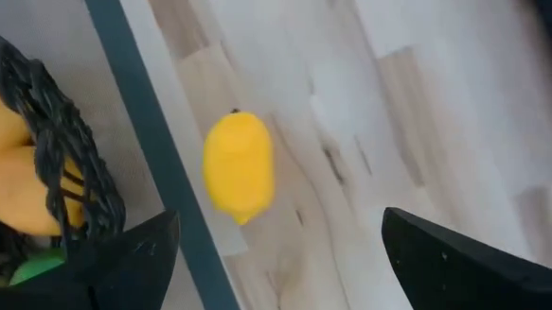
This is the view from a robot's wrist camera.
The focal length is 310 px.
Q: Would the left arm have the shorter reach to the green fruit at [47, 259], if arms stood at the photo's left and right edges?
A: yes
Q: If rows were numbered upward starting from the bottom edge, which of the green fruit at [47, 259] or the yellow fruit at [237, 160] would be in a higher-numbered row?
A: the yellow fruit
Q: From the camera's viewpoint, should the green fruit at [47, 259] be moved left or right to close the sideways gap to the yellow fruit at [237, 160]?
A: right
Q: Suppose the gripper picks items starting from the bottom of the frame and working up. Which of the green fruit at [47, 259] or the yellow fruit at [237, 160] does it pick second?
A: the yellow fruit
